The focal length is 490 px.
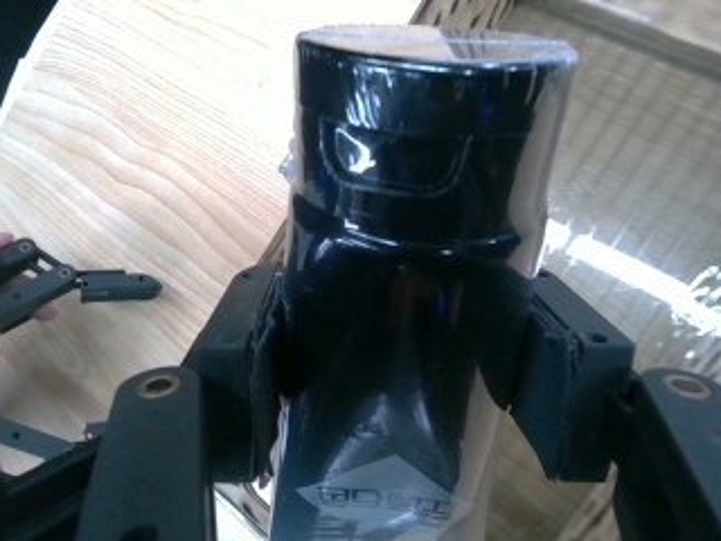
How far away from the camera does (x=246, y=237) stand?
0.900 feet

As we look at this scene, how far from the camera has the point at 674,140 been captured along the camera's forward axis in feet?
0.700

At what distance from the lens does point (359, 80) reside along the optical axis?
0.062m

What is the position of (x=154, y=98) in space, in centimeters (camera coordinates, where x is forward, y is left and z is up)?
(30.6, 13.1, 10.9)

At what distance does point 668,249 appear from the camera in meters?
0.210

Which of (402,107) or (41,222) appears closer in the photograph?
(402,107)

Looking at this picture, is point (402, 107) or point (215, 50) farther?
point (215, 50)

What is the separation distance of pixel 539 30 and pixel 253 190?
16.7 cm

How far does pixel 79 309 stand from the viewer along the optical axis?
0.308 m

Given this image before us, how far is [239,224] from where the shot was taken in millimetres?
277

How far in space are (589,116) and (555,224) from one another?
5.2cm

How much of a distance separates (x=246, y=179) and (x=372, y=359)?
0.733 ft

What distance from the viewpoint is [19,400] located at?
31.6 cm

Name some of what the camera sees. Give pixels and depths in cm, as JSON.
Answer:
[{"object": "glossy black bottle", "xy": [424, 226], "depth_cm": 6.8}]

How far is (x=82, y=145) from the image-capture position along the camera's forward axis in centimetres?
32.2

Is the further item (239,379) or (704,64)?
(704,64)

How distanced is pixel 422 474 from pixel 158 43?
1.055ft

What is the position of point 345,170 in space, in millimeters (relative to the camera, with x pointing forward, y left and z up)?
(67, 2, 14)
